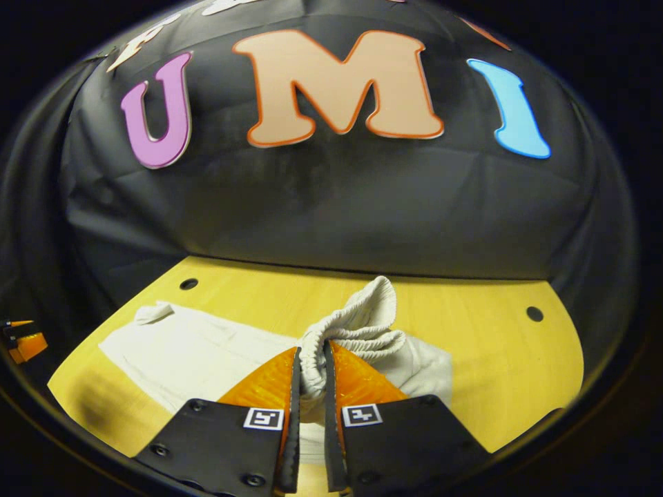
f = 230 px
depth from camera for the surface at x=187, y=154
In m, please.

Around 0.321 m.

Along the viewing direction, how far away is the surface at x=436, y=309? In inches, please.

15.6 in, roughly.

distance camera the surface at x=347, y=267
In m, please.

Looks like 0.497 m.

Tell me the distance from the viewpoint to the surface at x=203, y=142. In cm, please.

31.0 cm.

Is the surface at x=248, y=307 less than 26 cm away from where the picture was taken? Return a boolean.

False

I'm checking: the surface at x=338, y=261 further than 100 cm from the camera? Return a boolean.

False

